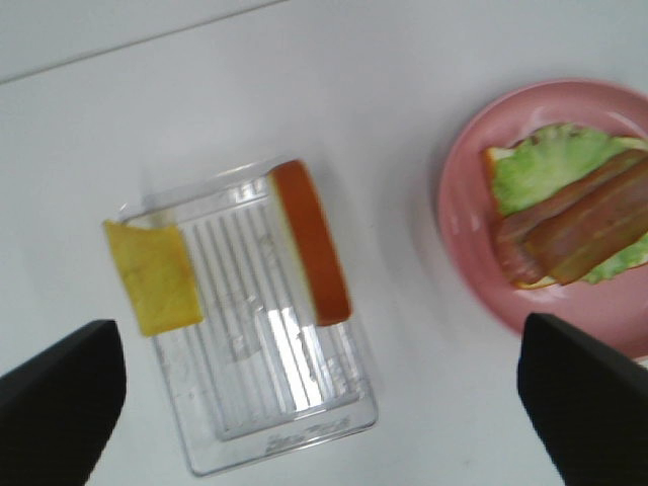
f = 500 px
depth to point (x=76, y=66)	0.427 meters.
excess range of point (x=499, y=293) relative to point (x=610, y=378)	0.285 meters.
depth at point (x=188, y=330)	0.393 meters.
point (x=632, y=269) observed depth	0.379 meters.
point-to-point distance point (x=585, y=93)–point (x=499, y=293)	0.164 meters.
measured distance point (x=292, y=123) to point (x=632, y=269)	0.286 meters.
